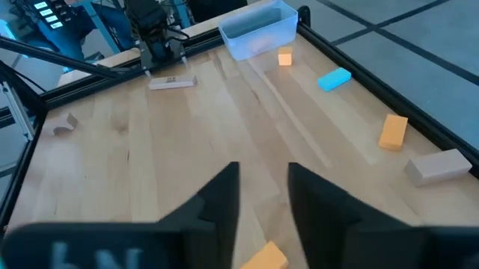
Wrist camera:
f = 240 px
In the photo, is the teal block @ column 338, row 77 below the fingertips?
no

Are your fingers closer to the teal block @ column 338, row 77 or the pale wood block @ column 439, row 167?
pale wood block

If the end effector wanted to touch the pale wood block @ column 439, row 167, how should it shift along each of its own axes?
right: 25.4 cm, down: 9.6 cm, forward: 18.5 cm

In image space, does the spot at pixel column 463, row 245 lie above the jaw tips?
no

